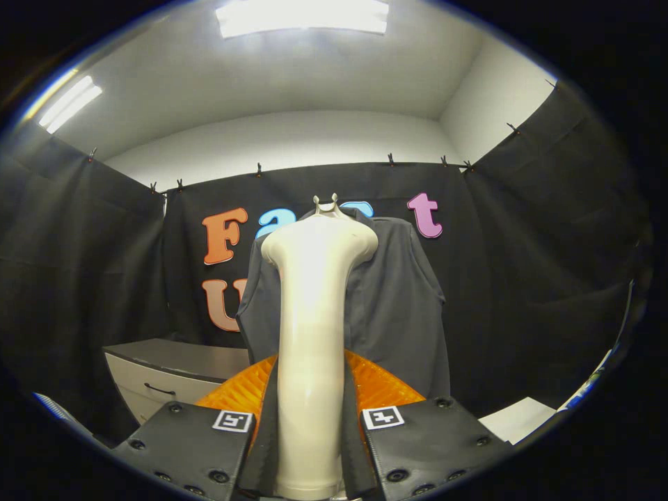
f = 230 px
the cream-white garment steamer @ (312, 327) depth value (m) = 0.110
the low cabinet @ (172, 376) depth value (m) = 0.369
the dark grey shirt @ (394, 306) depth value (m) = 0.444
